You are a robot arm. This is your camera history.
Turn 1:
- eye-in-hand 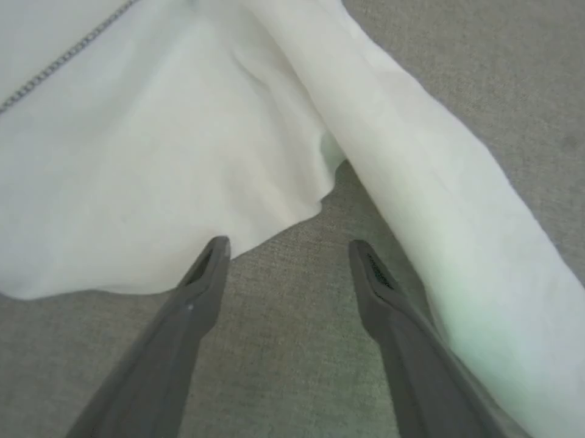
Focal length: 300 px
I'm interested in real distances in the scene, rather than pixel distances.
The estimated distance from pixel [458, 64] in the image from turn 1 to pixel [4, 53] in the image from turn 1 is 188 mm.
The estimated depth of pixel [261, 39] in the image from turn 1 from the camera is 112 mm.
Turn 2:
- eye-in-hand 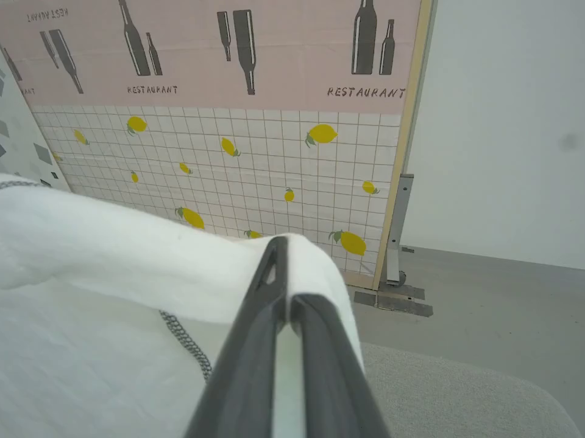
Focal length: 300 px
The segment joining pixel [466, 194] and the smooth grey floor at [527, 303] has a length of 413 mm.
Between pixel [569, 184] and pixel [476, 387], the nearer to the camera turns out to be pixel [476, 387].
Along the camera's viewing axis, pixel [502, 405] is 448 mm out.
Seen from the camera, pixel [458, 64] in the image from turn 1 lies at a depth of 134 mm.
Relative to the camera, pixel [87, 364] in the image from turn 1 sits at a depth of 98 mm.
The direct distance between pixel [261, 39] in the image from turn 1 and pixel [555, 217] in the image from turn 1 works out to 139 mm.
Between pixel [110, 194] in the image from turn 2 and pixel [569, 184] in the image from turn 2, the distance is 1542 mm.
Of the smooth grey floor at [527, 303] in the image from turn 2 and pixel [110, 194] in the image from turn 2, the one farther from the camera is pixel [110, 194] in the image from turn 2.
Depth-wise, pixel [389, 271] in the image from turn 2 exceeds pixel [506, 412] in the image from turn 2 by 585 mm.
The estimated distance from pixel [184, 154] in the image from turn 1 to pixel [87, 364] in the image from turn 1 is 80 mm.
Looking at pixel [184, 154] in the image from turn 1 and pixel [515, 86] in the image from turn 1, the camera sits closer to pixel [184, 154] in the image from turn 1.
